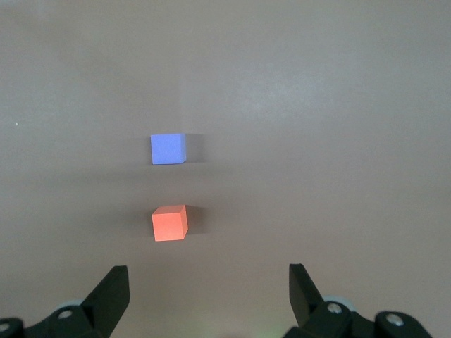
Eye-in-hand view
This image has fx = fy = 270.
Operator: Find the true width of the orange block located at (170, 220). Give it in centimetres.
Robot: 7.2 cm
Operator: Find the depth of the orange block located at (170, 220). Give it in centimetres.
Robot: 57.8 cm
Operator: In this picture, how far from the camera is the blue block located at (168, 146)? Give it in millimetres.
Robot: 547 mm
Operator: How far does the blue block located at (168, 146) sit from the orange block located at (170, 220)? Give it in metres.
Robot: 0.157 m
